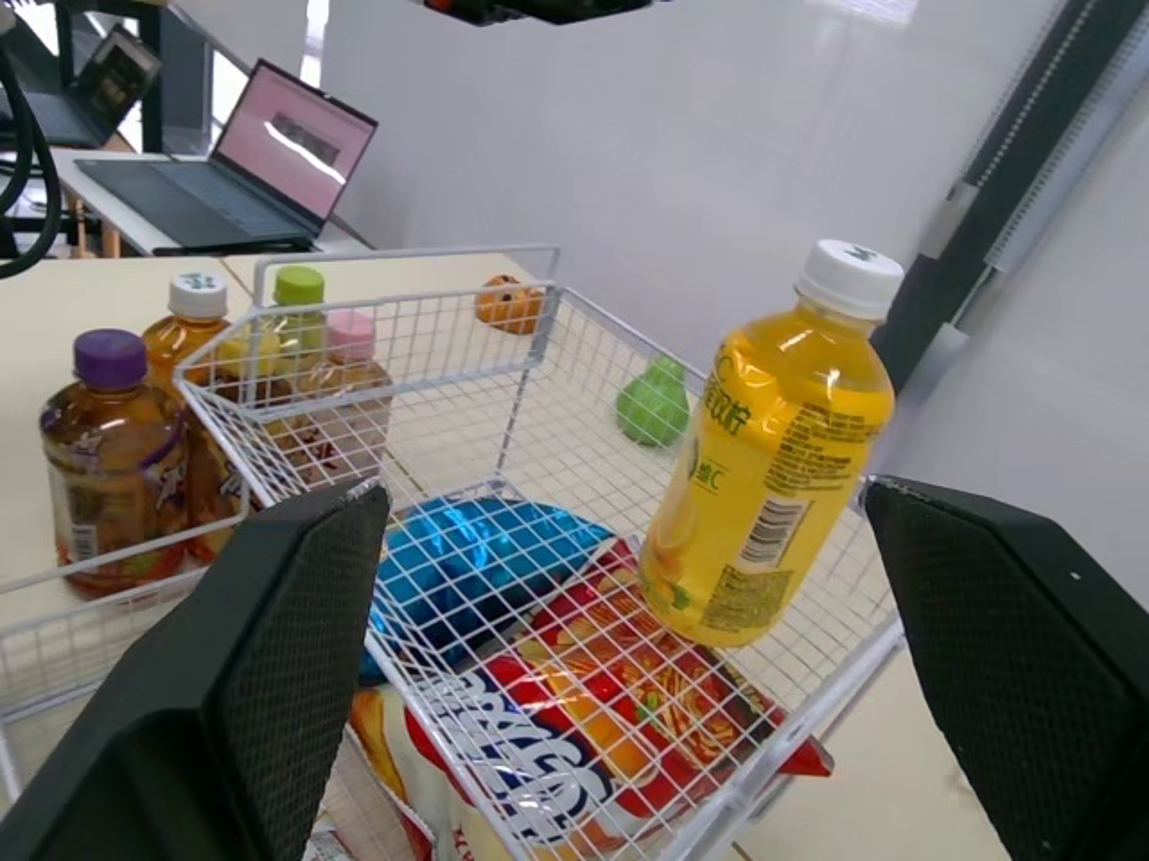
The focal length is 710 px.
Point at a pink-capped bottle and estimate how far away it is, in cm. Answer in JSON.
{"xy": [352, 336], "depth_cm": 38.6}
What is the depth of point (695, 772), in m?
0.288
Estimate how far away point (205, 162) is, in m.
1.174
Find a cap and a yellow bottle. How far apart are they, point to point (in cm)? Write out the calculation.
Cap: pixel (851, 278), depth: about 20.7 cm
Yellow bottle: pixel (792, 413), depth: about 21.8 cm
Gap across the image: about 4.2 cm
Depth gap = 21.8 - 20.7 = 1.1 cm
Straight-line distance = sqrt(gap across the image^2 + depth gap^2) = sqrt(4.2^2 + 1.1^2) = 4.3 cm
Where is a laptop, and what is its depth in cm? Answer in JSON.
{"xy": [277, 171], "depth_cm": 111.9}
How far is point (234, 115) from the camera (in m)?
1.152
